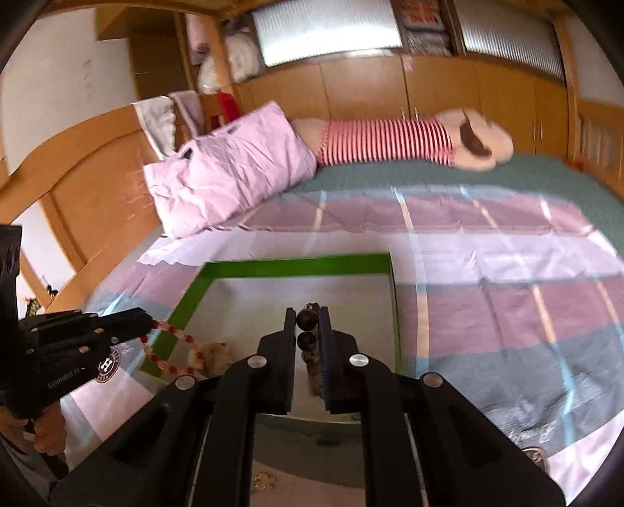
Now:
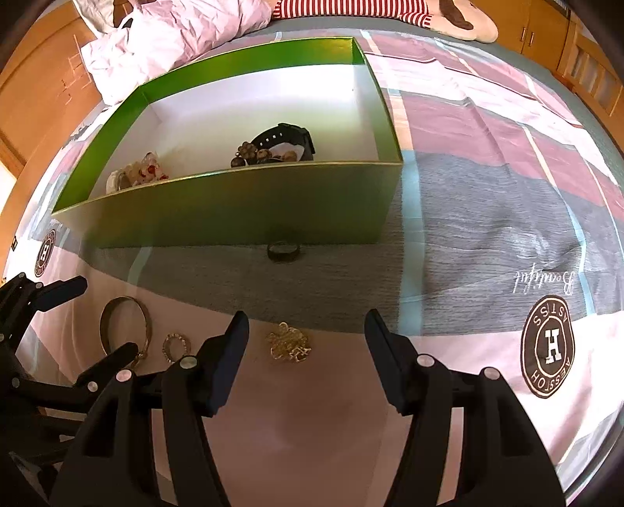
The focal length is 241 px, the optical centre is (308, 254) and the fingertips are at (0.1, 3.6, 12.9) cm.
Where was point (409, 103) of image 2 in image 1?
[432, 300]
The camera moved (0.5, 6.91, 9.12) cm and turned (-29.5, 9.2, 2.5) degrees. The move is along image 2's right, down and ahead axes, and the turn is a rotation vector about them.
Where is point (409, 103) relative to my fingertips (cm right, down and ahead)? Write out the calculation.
Match in image 1: (432, 300)
Lens distortion: too large to triangulate
Depth by eye ~ 21.3 cm
Right of the camera ~ 11.3 cm
Down from the camera ~ -16.9 cm
From the fingertips = (right, down, depth) - fingertips = (11.3, -16.9, 21.3) - (0.1, 3.6, 12.9) = (11.2, -20.5, 8.4) cm
Between the fingers? no
